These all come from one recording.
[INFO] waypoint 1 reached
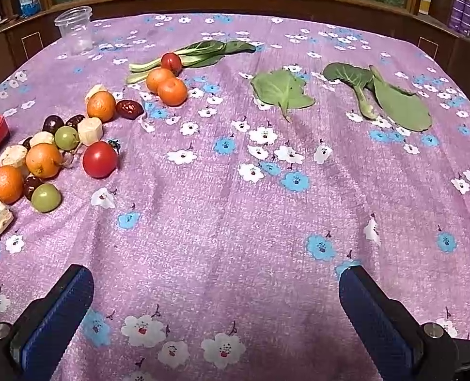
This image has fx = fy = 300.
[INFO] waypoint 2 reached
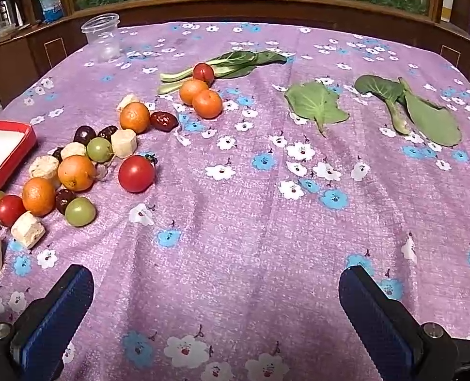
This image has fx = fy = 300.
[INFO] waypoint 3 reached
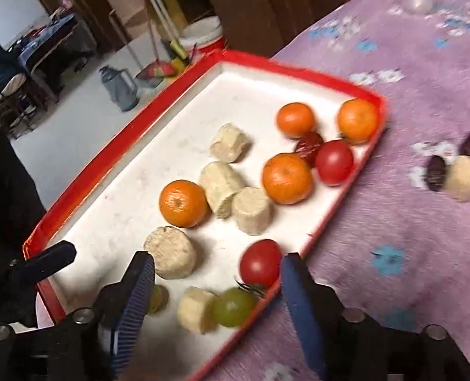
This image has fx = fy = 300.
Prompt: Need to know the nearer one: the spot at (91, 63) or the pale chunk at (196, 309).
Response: pale chunk at (196, 309)

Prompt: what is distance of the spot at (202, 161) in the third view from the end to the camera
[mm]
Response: 270

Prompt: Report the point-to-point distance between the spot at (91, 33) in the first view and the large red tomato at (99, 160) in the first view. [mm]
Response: 403

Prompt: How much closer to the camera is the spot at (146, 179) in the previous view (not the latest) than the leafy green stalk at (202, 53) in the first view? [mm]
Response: 173

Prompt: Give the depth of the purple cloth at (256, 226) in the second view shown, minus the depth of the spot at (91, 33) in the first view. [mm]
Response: -247

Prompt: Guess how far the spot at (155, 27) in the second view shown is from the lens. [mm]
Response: 633

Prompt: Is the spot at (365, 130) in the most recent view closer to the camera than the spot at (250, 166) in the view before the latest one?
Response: yes

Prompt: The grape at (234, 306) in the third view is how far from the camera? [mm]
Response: 166

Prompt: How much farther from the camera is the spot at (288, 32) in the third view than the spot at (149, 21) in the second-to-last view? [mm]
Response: 199

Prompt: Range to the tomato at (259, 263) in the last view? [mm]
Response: 172

